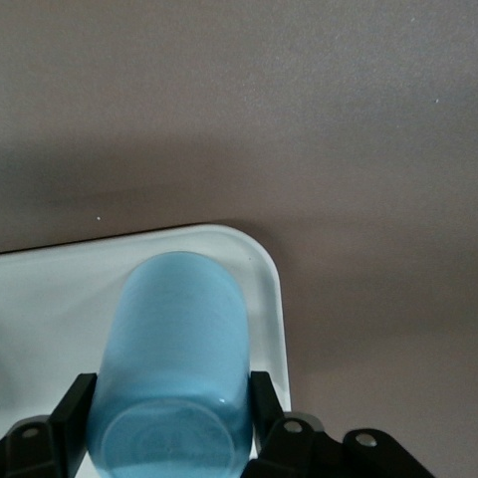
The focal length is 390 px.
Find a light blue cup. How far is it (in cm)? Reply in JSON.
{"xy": [169, 415], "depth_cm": 11.9}
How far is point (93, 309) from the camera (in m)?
0.202
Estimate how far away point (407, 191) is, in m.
0.185
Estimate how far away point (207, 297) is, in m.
0.163
